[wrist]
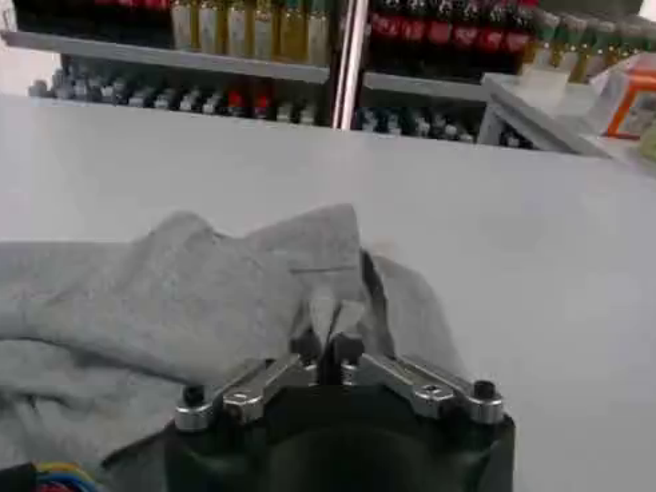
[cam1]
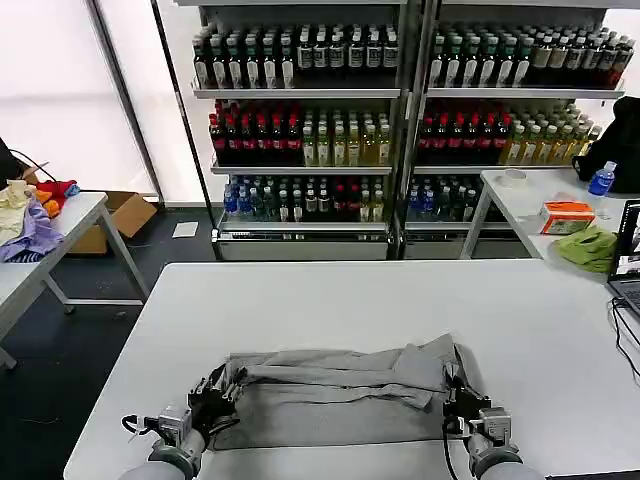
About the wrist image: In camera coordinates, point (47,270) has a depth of 25 cm.
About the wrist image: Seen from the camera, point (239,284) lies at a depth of 25 cm.
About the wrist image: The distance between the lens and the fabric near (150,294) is 24 cm.
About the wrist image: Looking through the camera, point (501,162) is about 53 cm away.
